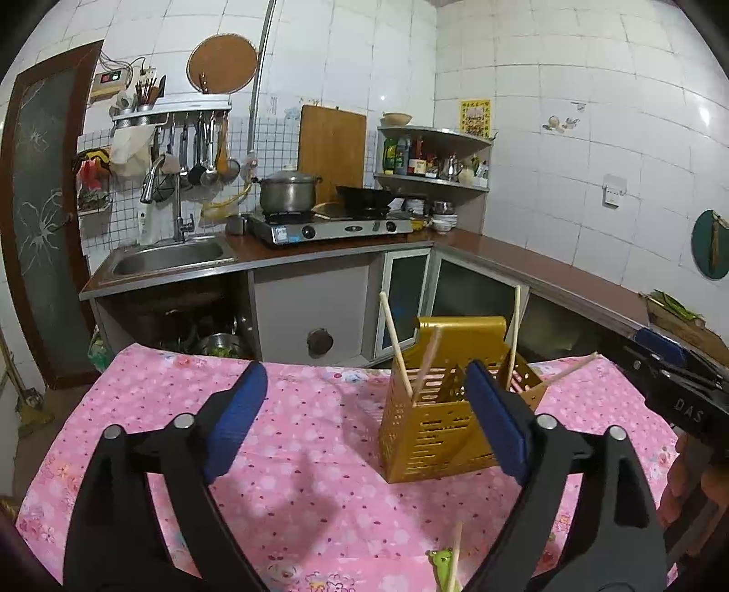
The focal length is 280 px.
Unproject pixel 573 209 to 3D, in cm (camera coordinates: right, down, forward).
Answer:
(117.7, -45.4, 121.4)

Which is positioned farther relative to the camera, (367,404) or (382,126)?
(382,126)

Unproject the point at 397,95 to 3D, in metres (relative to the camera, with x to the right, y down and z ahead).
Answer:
(0.231, -1.341, 1.592)

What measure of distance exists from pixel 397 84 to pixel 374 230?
120.5 cm

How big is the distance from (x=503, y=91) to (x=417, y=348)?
1.920 m

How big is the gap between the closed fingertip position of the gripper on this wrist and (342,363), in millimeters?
1330

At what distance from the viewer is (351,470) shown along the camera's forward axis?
0.268 metres

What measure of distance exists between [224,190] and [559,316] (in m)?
1.640

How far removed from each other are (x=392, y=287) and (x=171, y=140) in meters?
1.301

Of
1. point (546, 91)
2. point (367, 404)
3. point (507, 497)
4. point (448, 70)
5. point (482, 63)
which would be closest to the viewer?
point (507, 497)

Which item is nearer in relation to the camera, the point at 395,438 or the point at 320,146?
the point at 395,438

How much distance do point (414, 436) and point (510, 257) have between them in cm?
126.1

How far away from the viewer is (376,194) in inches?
51.66

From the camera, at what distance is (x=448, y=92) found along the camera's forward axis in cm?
165.9

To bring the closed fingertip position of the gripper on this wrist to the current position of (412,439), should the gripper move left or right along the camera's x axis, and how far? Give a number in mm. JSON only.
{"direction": "right", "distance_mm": 43}

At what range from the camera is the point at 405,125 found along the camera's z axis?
4.907 ft

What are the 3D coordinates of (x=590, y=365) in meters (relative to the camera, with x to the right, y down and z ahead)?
(0.499, 0.166, 0.456)

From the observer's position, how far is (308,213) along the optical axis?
45.98 inches

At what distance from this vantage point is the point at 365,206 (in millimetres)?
1329

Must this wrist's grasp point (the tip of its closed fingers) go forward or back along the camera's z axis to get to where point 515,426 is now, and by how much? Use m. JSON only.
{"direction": "back", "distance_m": 0.061}

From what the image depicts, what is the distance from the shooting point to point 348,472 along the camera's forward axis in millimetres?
265

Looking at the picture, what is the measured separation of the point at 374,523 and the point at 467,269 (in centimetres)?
120.9

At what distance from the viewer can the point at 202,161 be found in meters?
1.039

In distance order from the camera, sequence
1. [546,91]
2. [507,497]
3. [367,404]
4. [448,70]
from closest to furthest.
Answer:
[507,497] → [367,404] → [546,91] → [448,70]

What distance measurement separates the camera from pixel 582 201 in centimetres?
115.4

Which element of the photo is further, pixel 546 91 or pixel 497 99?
pixel 497 99

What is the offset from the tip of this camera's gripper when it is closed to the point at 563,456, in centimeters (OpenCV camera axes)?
(5.4, 1.0, -7.9)
